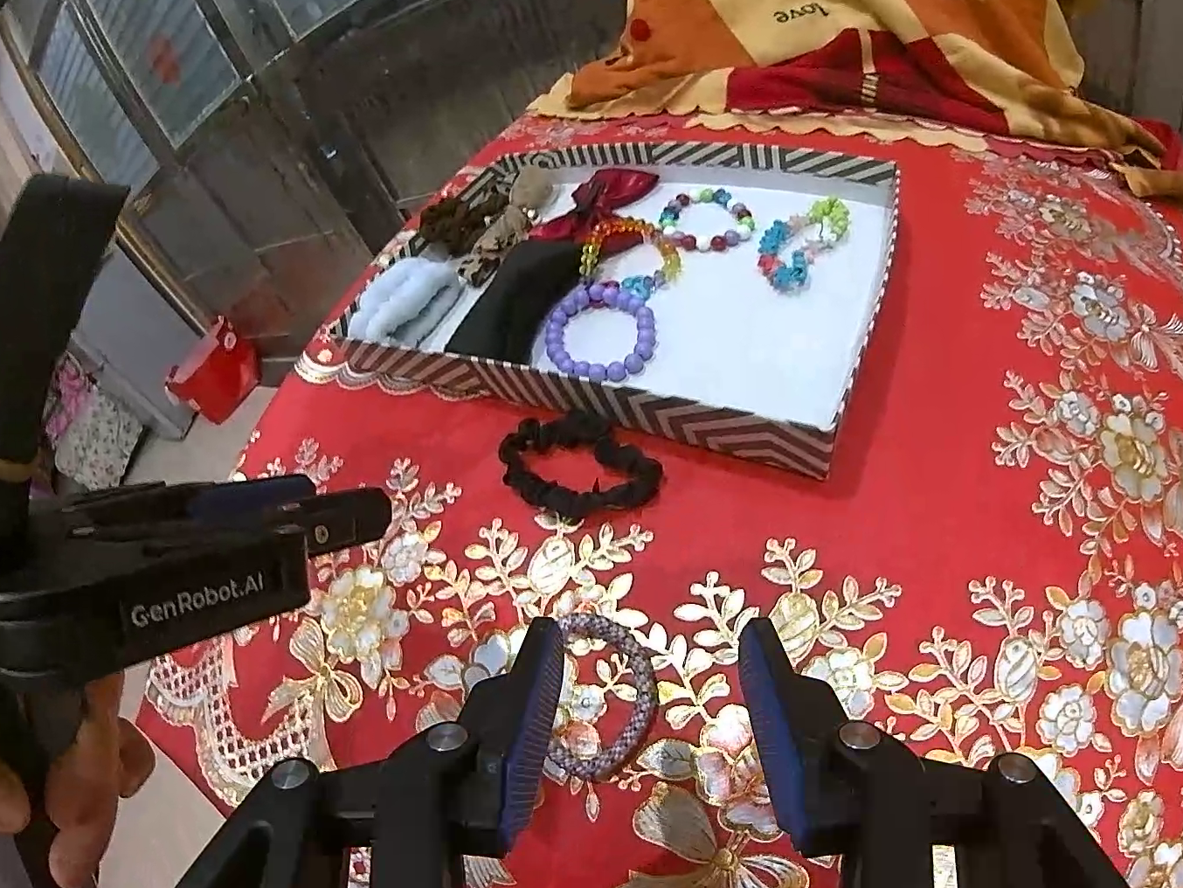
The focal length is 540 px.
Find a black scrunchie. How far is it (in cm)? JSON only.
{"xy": [576, 431], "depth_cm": 24.9}
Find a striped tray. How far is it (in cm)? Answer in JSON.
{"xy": [746, 434], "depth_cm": 20.9}
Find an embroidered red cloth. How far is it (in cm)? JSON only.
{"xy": [1056, 545], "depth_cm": 17.8}
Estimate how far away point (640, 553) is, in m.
0.223
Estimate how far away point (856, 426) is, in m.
0.229
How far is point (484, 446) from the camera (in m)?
0.273
